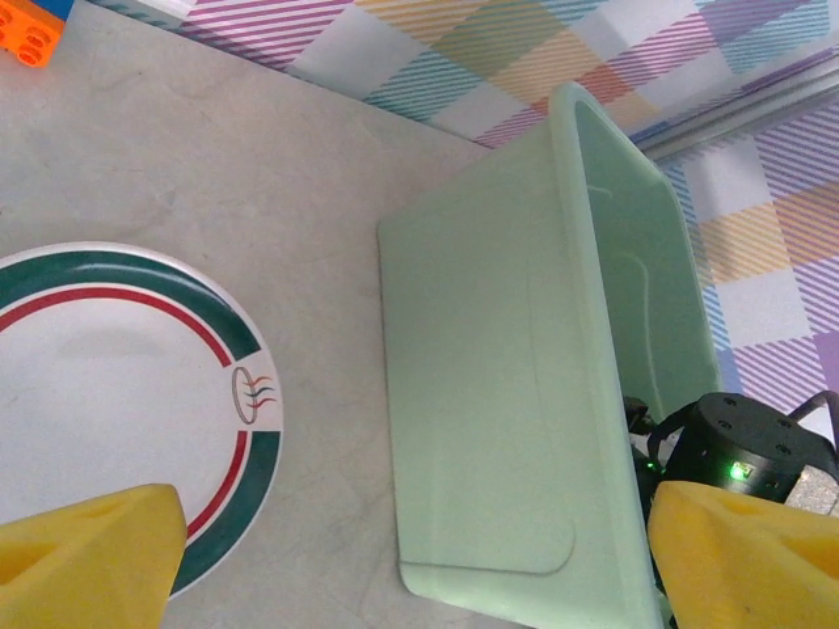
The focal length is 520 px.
How far ahead, along the approach direction, is the orange block at (30, 29) from the gripper fingers?
a: 44.1 centimeters
b: 22.3 centimeters
c: 11.3 centimeters
Answer: b
How far ahead, along the approach direction, is the plastic bin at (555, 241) from the gripper fingers?
a: 22.5 centimeters
b: 12.6 centimeters
Answer: a
How far ahead, along the approach direction, is the plate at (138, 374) from the gripper fingers?
a: 36.8 centimeters
b: 16.9 centimeters
Answer: b
Report the orange block at (30, 29)'s offset above or below the gripper's aim line in the gripper's own frame.
a: 8.9 centimeters up
b: 8.9 centimeters down
Answer: a
